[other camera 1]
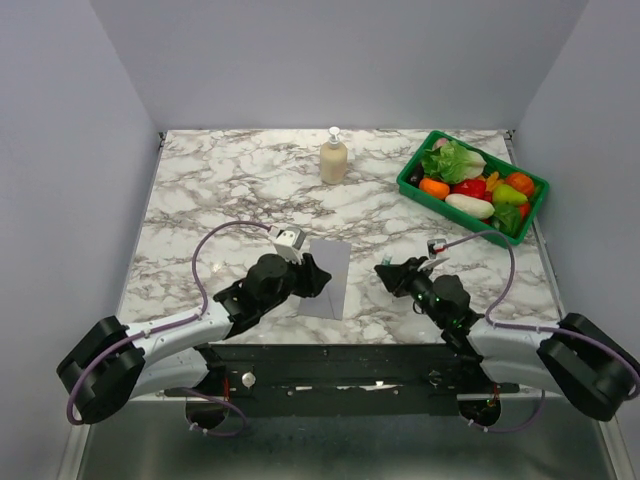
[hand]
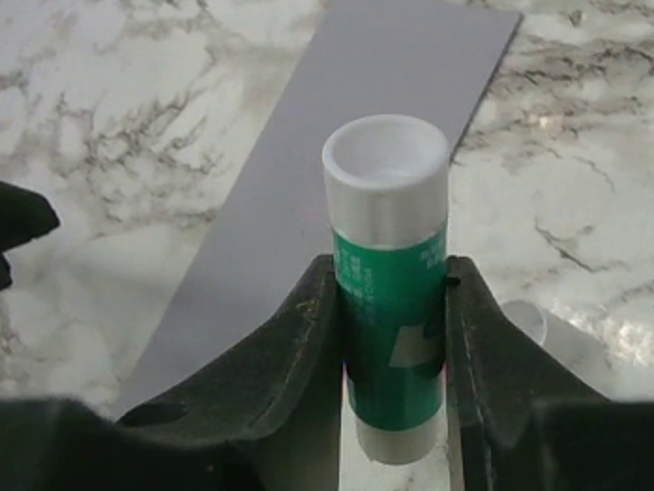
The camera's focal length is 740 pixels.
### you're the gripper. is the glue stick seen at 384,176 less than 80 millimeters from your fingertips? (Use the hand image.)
Yes.

